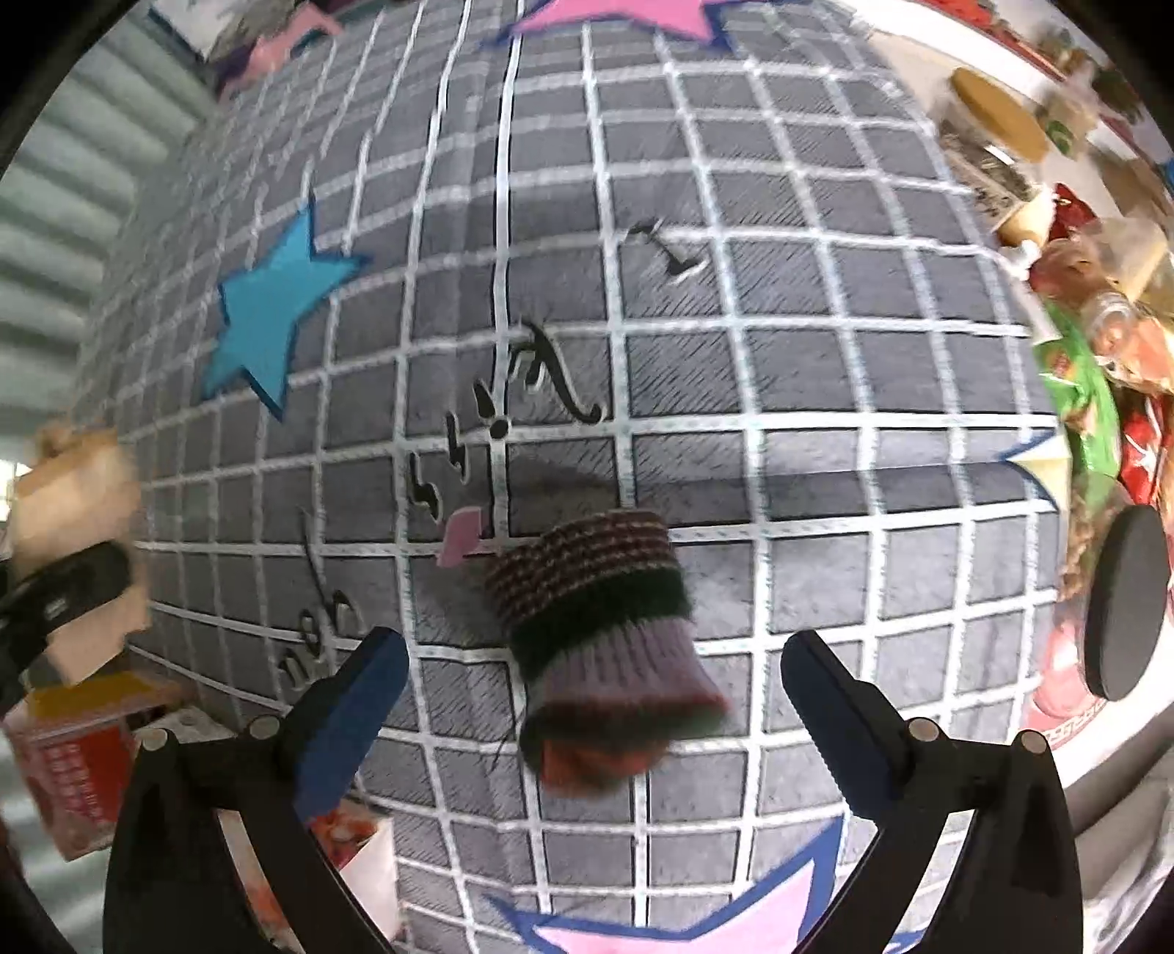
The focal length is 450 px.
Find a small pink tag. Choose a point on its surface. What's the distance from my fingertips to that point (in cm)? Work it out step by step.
Where the fingertips would meet: pixel (596, 625), depth: about 12.9 cm
Small pink tag: pixel (462, 528), depth: about 14.9 cm
Ahead = object depth - fingertip depth = 14.9 - 12.9 = 2.0 cm
Right of the fingertips: about -4.5 cm
Down from the fingertips: about -2.7 cm
Straight-line distance = sqrt(ahead^2 + right^2 + down^2) = sqrt(2.0^2 + (-4.5)^2 + (-2.7)^2) = 5.6 cm
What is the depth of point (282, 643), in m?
0.159
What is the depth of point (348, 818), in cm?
13.7
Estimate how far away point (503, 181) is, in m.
0.156
